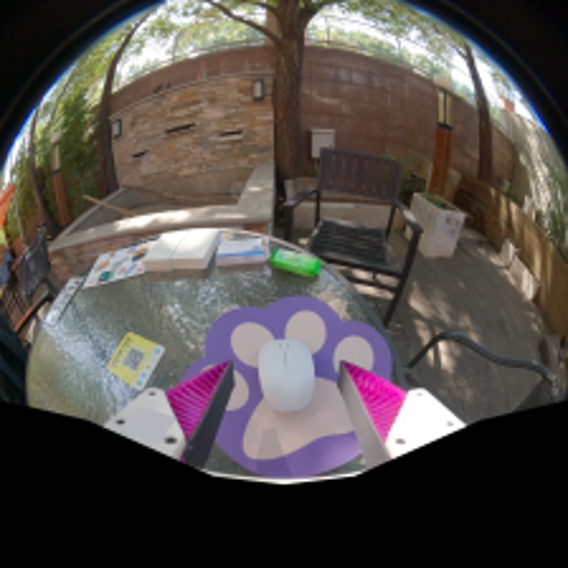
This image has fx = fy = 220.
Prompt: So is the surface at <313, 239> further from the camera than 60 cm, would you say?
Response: Yes.

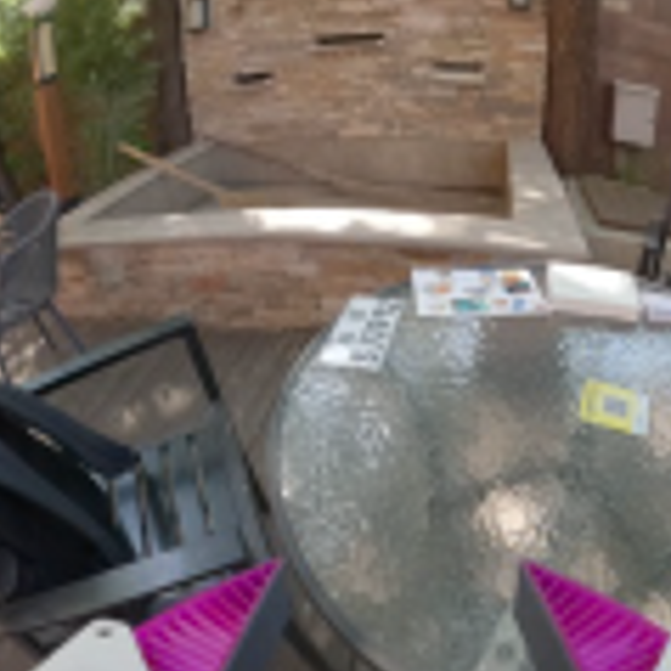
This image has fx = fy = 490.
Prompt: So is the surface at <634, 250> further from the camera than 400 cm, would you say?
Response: No.

